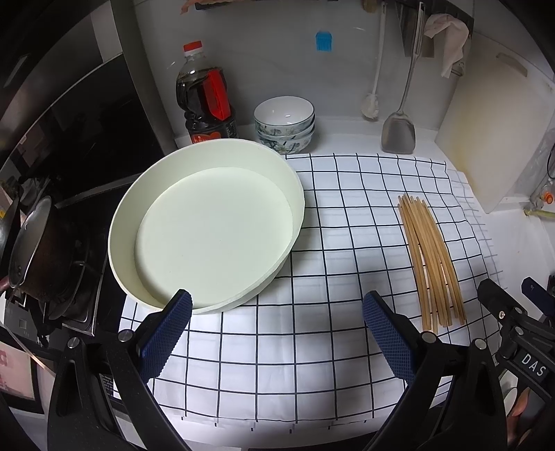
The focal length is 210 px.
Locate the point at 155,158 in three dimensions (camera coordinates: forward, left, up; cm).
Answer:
(39.6, 27.2, 16.3)

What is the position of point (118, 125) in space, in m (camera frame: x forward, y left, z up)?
(0.303, 0.324, 0.217)

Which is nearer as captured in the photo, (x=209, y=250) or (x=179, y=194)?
(x=209, y=250)

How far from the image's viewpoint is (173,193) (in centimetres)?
34.7

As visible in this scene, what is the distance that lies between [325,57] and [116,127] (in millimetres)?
451

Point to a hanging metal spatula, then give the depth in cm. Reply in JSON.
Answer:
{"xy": [399, 132], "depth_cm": 36.7}

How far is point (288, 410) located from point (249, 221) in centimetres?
26.1

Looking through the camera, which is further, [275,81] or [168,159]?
[275,81]

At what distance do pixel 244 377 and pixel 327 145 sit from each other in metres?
0.460

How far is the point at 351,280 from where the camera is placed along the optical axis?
0.277 meters

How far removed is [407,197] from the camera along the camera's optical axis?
1.137 ft

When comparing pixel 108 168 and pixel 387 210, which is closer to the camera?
pixel 387 210

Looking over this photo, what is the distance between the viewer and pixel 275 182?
340 mm

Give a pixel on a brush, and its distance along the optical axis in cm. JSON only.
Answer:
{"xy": [371, 104], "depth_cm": 38.8}

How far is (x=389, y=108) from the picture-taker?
1.313 ft

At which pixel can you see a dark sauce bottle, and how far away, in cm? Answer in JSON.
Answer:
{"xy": [205, 97], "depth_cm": 29.8}

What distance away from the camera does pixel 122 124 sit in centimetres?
30.3

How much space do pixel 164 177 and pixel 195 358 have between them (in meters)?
0.303

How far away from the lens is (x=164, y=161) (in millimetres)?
324

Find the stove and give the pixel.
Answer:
[92, 289]

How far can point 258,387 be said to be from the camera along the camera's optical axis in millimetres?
204
